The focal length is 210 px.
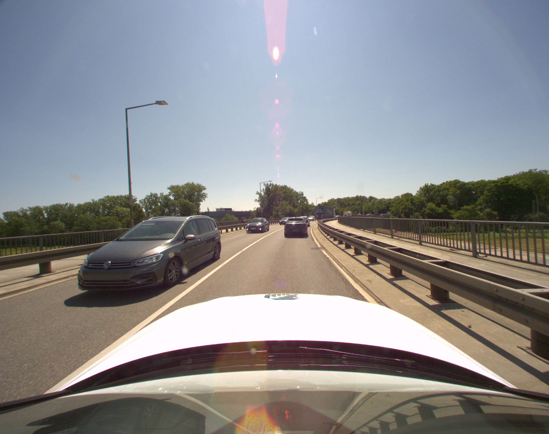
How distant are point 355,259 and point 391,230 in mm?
5217

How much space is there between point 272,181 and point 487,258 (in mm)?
38123

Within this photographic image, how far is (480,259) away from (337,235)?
4634 mm

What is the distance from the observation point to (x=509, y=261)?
496 centimetres

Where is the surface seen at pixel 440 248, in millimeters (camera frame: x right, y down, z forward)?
(5462, 1095, 6923)

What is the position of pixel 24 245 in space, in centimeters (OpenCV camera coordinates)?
(-913, 105, 739)

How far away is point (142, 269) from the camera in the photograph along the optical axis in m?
4.60

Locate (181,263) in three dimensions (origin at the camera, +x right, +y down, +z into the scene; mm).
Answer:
(-2398, 1158, 5083)

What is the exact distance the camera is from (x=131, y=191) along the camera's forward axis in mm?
12790

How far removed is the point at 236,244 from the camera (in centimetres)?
1159

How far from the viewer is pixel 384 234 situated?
11.7 meters

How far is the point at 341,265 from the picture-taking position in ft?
19.9

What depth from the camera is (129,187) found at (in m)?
12.7

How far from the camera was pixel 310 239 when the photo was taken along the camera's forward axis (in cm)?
1320

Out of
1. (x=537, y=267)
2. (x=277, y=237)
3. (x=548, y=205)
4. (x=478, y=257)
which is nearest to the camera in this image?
(x=537, y=267)

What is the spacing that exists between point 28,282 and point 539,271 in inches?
452

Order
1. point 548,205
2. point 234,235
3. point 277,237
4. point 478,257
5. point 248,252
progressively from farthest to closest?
1. point 548,205
2. point 234,235
3. point 277,237
4. point 248,252
5. point 478,257

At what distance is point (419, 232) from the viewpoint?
26.3 ft

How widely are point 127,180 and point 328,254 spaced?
41.6 feet

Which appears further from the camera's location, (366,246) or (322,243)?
(322,243)

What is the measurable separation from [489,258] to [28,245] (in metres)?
14.8

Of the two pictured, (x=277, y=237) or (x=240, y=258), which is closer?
(x=240, y=258)

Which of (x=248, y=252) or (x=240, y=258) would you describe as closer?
(x=240, y=258)
